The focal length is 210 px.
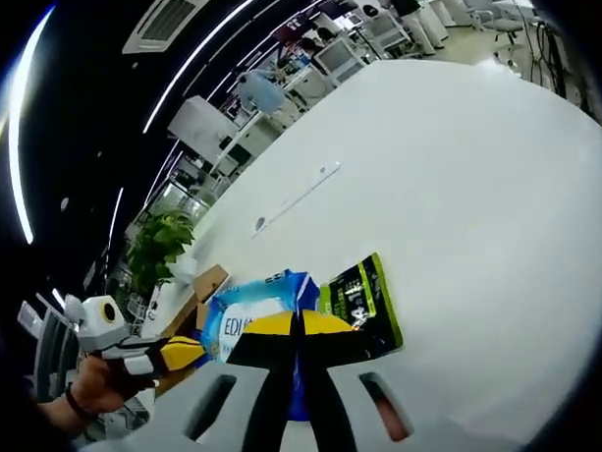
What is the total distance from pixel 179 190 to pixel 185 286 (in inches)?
227.60

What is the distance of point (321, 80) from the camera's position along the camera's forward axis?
2.253m

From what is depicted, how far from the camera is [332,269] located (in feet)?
0.928

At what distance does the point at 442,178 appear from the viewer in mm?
222

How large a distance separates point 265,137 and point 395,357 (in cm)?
322.9

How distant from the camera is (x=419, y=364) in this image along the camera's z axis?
13.6 centimetres

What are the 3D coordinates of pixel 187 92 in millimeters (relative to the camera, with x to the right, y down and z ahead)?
(-2924, -3408, 3912)

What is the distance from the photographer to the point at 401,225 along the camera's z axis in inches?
9.42

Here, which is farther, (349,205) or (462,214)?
(349,205)

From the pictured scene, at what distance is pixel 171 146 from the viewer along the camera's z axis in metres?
4.917

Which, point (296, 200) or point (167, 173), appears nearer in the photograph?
point (296, 200)

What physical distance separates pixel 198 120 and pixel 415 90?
564.6 cm

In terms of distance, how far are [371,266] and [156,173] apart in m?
6.806

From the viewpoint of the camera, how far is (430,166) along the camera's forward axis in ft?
0.802

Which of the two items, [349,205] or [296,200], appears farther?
[296,200]

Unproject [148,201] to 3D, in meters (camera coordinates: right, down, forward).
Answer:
(-4.621, -0.700, 5.029)

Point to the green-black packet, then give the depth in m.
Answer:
[363,303], 0.216 m

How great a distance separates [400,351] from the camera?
15.8 centimetres
